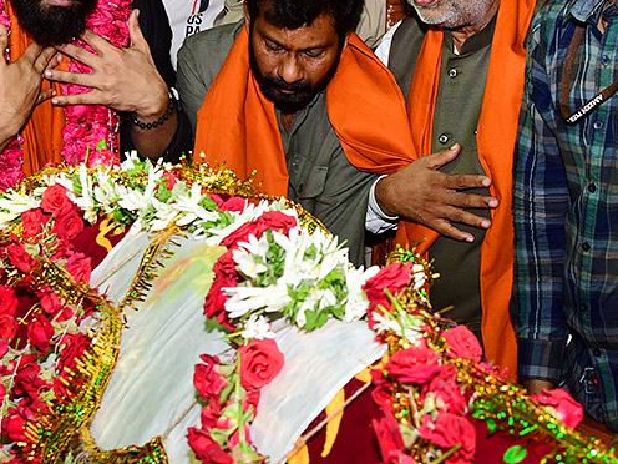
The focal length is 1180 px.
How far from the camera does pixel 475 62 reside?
3.15 metres

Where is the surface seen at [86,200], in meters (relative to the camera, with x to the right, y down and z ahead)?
(-0.43, -0.06, 2.29)

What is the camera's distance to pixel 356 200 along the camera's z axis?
3.23 meters

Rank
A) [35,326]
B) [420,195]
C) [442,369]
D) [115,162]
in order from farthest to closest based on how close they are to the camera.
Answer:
[420,195]
[115,162]
[35,326]
[442,369]

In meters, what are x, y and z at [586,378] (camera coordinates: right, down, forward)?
(0.63, 0.33, 2.68)

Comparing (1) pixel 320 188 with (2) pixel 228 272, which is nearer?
(2) pixel 228 272

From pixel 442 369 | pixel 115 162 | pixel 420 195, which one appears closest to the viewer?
pixel 442 369

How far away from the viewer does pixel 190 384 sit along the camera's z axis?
166 cm

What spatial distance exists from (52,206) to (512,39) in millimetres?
1422

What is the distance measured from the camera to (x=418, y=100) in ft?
10.5

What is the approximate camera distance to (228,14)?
397cm

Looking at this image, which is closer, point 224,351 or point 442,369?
point 442,369

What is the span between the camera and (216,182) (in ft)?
7.14

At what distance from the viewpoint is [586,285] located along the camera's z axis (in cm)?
259

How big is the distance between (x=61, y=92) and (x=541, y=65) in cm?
119

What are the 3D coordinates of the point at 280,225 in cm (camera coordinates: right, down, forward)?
(-4, -1, 166)

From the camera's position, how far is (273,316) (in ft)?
5.26

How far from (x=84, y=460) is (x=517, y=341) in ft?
4.52

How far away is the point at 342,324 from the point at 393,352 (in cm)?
14

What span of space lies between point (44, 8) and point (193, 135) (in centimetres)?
65

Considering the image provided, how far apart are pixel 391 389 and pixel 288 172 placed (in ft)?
6.51

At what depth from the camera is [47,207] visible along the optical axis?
7.34ft

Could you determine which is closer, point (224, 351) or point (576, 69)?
point (224, 351)
